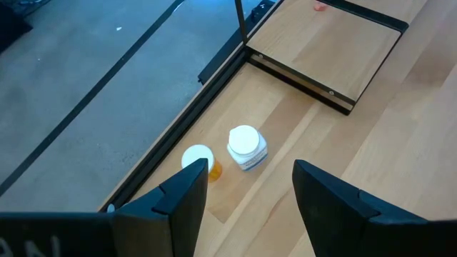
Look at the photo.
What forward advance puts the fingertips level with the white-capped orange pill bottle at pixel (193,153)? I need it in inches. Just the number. 7.5
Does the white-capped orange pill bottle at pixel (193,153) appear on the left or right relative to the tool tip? left
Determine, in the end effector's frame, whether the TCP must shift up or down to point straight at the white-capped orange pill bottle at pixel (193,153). down
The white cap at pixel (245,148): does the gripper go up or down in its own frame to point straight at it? down
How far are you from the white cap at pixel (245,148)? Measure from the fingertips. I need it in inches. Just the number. 7.0
